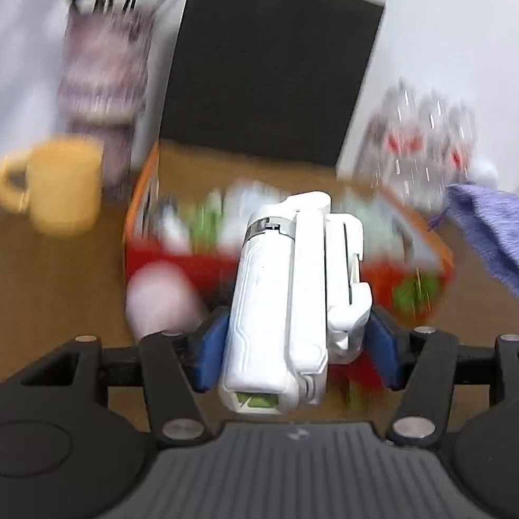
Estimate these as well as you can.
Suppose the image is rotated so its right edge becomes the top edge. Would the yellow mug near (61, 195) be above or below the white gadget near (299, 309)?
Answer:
Below.
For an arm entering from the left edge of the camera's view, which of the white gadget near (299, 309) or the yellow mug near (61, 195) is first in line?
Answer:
The yellow mug.
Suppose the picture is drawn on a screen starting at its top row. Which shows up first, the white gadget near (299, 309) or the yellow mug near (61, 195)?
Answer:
The yellow mug.
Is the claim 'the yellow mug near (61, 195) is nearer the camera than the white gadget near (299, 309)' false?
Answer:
Yes.
